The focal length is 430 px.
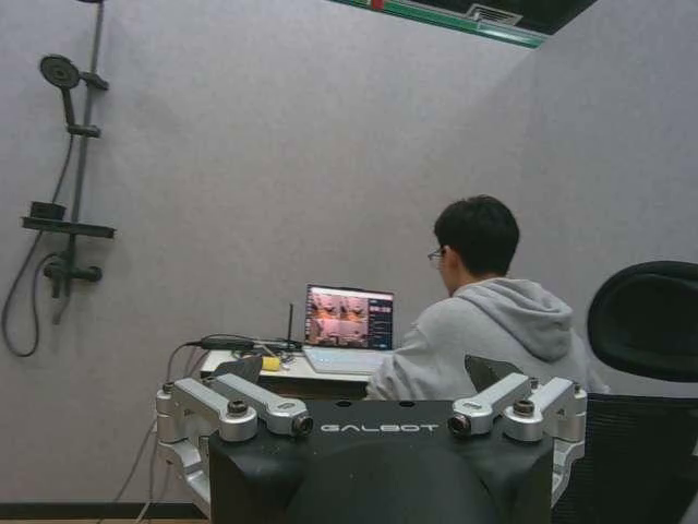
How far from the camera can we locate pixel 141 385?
1.660 m

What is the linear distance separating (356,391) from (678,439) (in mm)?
853

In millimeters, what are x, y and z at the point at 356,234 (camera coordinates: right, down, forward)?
(48, -132, 1808)

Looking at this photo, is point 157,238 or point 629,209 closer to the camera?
point 629,209

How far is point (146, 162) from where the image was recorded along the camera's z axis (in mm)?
1649

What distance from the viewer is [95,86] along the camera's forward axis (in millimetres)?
1570

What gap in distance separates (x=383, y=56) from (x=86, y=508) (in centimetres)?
216.3

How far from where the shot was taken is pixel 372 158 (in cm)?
181.4

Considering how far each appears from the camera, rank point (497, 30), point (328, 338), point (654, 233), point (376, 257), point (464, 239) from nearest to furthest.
point (464, 239) < point (654, 233) < point (328, 338) < point (376, 257) < point (497, 30)

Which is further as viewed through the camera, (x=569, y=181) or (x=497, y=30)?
(x=497, y=30)

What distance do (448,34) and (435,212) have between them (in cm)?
77.4

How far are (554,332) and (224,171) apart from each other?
52.62 inches

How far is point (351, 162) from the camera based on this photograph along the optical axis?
1.798 metres

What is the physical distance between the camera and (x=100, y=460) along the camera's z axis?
1637 millimetres

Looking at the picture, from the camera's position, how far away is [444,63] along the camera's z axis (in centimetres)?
186.5

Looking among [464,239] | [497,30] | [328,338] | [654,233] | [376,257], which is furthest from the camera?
[497,30]

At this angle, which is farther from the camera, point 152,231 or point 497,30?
point 497,30

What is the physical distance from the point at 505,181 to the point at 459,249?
3.679 feet

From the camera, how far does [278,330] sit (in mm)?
1756

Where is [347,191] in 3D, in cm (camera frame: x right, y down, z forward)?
(1.1, -31.0, 179.8)

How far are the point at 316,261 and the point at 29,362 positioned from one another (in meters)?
1.143

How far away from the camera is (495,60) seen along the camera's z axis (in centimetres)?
190.8

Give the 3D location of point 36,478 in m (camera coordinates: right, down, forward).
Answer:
(-1.158, 0.801, 1.598)
